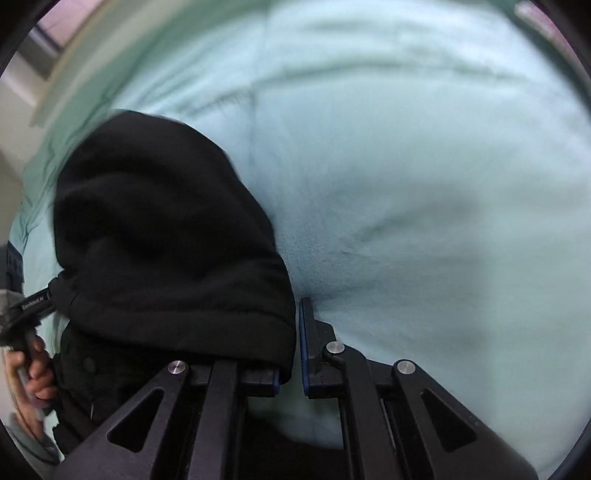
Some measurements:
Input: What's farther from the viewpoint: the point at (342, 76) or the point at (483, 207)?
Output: the point at (342, 76)
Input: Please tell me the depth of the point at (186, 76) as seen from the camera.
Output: 20.2 cm
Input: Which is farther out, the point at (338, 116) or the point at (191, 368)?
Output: the point at (338, 116)
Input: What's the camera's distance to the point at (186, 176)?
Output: 9.7 cm
